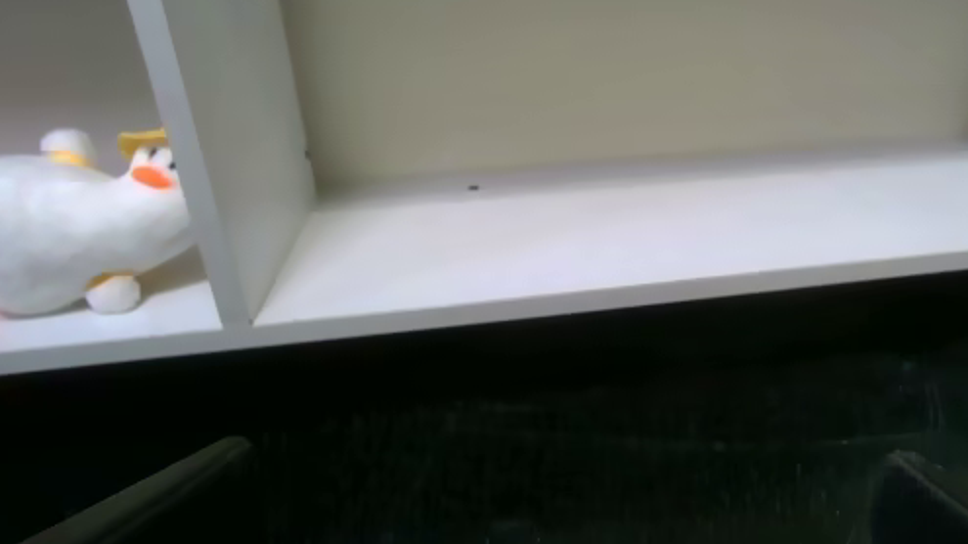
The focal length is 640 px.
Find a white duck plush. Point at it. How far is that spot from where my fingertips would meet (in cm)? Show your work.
Where the fingertips would meet: pixel (569, 455), depth ≈ 9.9 cm
White duck plush: pixel (59, 229), depth ≈ 28.5 cm
Forward = object depth - fingertip depth = 28.5 - 9.9 = 18.6 cm
Right of the fingertips ≈ -22.8 cm
Down from the fingertips ≈ -4.3 cm
Distance = √(forward² + right² + down²) = √(18.6² + (-22.8)² + (-4.3)²) = 29.7 cm
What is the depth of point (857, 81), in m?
0.498
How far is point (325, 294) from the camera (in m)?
0.322
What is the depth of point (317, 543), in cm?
29.7
